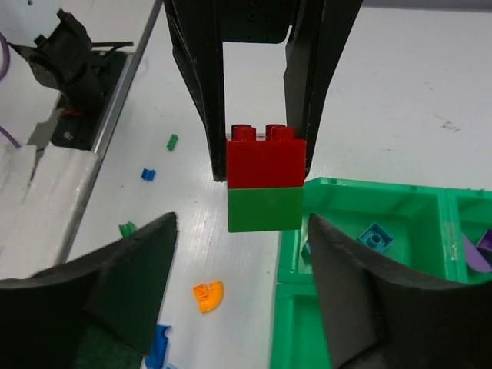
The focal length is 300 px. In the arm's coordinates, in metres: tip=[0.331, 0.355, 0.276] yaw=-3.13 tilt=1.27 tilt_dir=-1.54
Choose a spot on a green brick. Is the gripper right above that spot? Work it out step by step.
Green brick: at (264, 209)
Where the gripper would land: (241, 220)
Error right in the picture ≈ 0.012 m
Error up in the picture ≈ -0.002 m
Picture right, in the arm's axes = (cos(yaw), sin(yaw)) = (cos(-3.13), sin(-3.13)) = (-1.000, -0.012)
Picture up, in the arm's axes = (-sin(yaw), cos(yaw)) = (0.012, -1.000)
Move = error right × picture right + error up × picture up = 0.012 × (-1.000, -0.012) + (-0.002) × (0.012, -1.000) = (-0.012, 0.002) m
Goal = tip + move = (0.331, 0.355) + (-0.012, 0.002) = (0.319, 0.357) m
Distance to move = √((-0.012)² + 0.002²) = 0.012 m
Lined up (within 0.02 m)? 0.012 < 0.02, so yes
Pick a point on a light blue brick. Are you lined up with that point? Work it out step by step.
Light blue brick: at (375, 237)
Where the gripper would land: (241, 220)
Error right in the picture ≈ 0.146 m
Error up in the picture ≈ 0.044 m (measured in the arm's xy plane; from this camera angle, the point appears below the landing spot)
Picture right, in the arm's axes = (cos(yaw), sin(yaw)) = (cos(-3.13), sin(-3.13)) = (-1.000, -0.012)
Picture up, in the arm's axes = (-sin(yaw), cos(yaw)) = (0.012, -1.000)
Move = error right × picture right + error up × picture up = 0.146 × (-1.000, -0.012) + 0.044 × (0.012, -1.000) = (-0.145, -0.046) m
Goal = tip + move = (0.331, 0.355) + (-0.145, -0.046) = (0.186, 0.309) m
Distance to move = √((-0.145)² + (-0.046)²) = 0.152 m
Lined up (within 0.02 m)? 0.152 ≥ 0.02, so no
